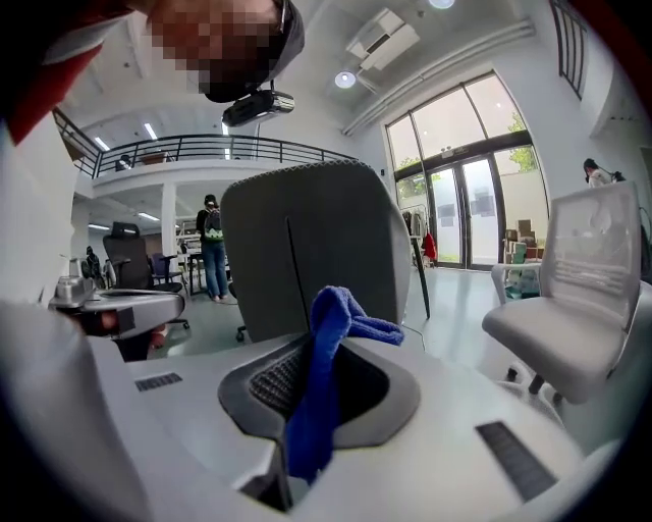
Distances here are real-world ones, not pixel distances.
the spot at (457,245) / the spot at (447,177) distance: 1.7 metres.
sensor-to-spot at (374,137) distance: 4.2 metres.
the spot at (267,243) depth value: 0.3 metres.
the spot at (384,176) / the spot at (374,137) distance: 1.6 metres.
